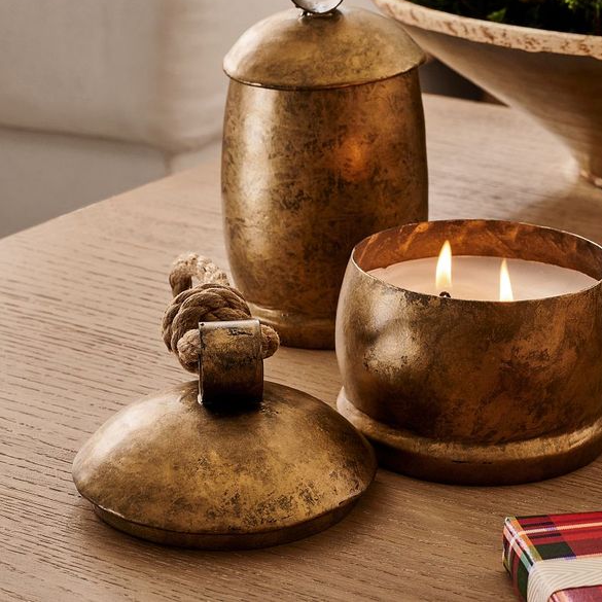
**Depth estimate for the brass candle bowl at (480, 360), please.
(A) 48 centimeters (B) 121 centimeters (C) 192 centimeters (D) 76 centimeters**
D

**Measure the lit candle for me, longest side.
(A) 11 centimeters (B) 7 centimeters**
A

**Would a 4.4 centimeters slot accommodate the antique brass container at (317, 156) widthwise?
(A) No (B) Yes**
A

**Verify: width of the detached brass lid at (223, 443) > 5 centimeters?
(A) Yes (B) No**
A

